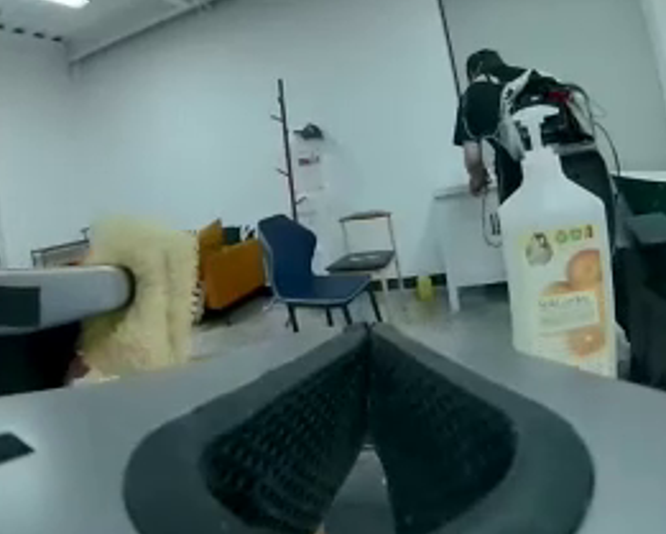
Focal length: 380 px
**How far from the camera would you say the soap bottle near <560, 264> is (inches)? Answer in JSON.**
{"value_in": 12.6}

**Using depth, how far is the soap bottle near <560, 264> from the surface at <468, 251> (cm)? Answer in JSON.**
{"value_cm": 209.7}

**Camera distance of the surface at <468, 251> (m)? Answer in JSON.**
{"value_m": 2.321}

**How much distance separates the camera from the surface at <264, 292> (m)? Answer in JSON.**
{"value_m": 3.430}

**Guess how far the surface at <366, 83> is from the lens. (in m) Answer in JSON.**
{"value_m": 2.715}

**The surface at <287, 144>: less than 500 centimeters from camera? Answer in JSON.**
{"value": true}

